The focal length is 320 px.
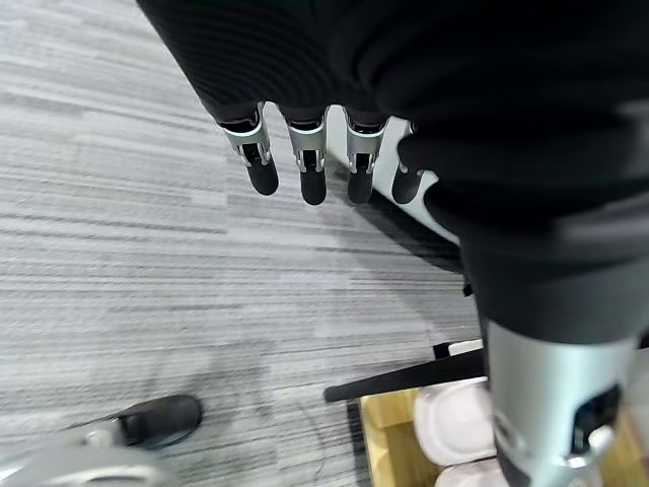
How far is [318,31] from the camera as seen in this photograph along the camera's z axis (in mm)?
62

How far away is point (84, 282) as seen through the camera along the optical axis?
554mm

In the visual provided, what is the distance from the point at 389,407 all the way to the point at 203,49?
56.9cm

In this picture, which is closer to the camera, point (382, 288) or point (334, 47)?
point (334, 47)

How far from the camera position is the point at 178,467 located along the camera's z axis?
514 millimetres

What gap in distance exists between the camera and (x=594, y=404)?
6.8 cm

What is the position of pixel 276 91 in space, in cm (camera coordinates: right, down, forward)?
(-1.4, -4.3, 8.1)

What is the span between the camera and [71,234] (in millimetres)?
575

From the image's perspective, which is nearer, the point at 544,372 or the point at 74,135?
the point at 544,372

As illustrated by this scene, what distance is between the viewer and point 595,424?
0.232 ft

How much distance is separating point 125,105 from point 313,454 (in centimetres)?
84.7

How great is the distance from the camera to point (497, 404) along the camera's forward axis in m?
0.082

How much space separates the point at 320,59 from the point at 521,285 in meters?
0.062

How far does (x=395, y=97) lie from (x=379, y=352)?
28.51 inches

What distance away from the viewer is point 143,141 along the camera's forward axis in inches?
27.69

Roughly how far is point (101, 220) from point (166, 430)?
402mm

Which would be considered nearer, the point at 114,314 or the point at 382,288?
the point at 114,314

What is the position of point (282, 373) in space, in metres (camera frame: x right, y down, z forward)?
(-0.097, 0.222, 0.628)

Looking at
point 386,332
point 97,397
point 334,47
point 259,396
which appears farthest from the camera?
point 386,332

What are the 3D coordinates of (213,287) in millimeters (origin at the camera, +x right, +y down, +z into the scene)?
(-237, 52, 638)

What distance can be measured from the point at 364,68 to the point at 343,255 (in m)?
0.741

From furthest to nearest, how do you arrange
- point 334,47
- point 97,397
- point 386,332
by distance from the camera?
1. point 386,332
2. point 97,397
3. point 334,47

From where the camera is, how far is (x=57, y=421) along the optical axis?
1.561ft
